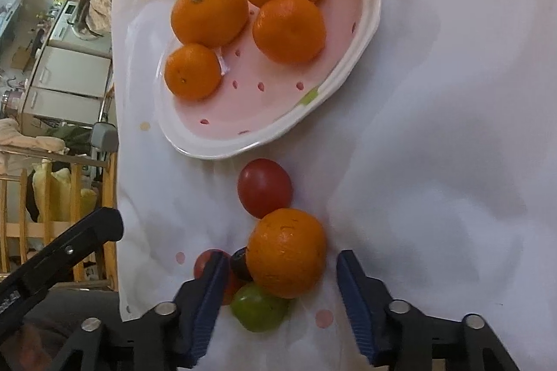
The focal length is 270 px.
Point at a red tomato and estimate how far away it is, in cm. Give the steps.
Position in the image: (264, 187)
Endpoints: (238, 197), (289, 176)
Size in pixels = √((289 − 238)² + (197 − 176)²) = 55 px
True size ≈ 3.0 cm
Depth = focal length × true size / size in pixels = 270 × 3.0 / 55 = 14.7 cm
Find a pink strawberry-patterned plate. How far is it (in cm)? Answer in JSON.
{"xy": [216, 151], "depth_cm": 15.2}
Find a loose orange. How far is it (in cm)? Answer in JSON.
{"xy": [287, 253], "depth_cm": 11.3}
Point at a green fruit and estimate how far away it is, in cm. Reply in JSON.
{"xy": [259, 306], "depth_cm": 13.3}
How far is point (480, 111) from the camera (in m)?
0.087
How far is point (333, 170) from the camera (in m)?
0.129
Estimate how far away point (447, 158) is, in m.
0.097
